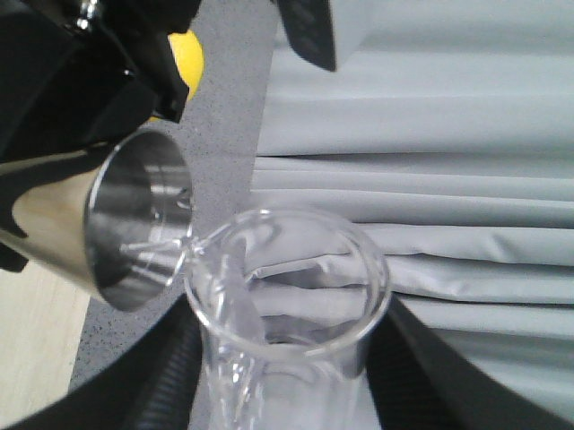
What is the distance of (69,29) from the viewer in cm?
11.5

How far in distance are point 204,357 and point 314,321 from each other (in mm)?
40

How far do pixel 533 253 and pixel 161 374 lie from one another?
57.1 cm

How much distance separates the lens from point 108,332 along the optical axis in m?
0.37

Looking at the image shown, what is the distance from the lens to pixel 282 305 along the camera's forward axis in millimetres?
138

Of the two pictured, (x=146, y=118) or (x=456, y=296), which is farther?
(x=456, y=296)

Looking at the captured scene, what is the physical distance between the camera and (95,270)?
0.10 meters

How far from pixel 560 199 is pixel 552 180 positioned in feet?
0.08

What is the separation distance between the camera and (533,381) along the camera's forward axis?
1.678 feet

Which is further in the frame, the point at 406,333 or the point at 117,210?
the point at 117,210

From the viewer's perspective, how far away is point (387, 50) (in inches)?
28.06

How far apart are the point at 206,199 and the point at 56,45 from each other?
41.8 cm

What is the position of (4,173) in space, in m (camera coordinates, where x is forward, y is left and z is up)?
(0.102, 0.066, 0.007)

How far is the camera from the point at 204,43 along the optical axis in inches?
19.33

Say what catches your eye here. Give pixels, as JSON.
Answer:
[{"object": "glass beaker", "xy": [287, 305]}]

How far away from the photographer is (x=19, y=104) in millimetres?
109

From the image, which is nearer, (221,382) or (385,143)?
(221,382)

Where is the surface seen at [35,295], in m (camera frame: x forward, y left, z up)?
(0.268, 0.154, -0.054)
